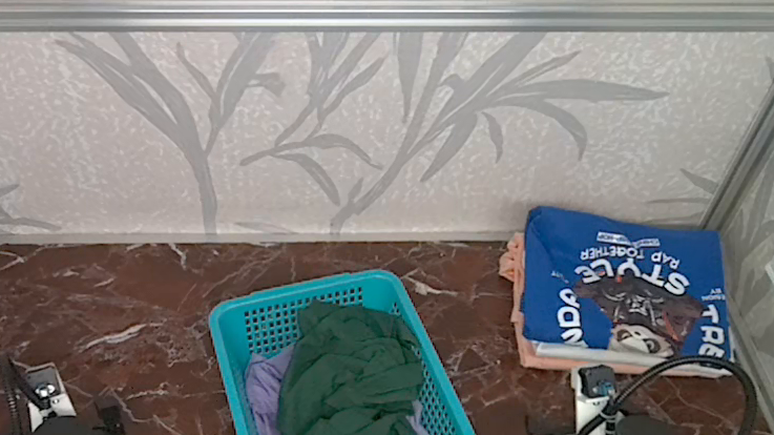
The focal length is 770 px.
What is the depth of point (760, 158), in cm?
113.0
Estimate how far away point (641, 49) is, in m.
1.044
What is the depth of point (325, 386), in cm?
97.8
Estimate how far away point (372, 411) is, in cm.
95.7
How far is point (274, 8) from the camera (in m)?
0.979
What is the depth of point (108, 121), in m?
1.115
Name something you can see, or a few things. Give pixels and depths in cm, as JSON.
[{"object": "aluminium back crossbar", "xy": [748, 16], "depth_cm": 96.7}]
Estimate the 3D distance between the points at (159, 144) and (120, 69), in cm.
13.1
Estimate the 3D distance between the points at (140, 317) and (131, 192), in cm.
21.2
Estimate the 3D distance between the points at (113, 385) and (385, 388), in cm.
37.5
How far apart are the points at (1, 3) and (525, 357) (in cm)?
82.6
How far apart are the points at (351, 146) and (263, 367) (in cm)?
36.3
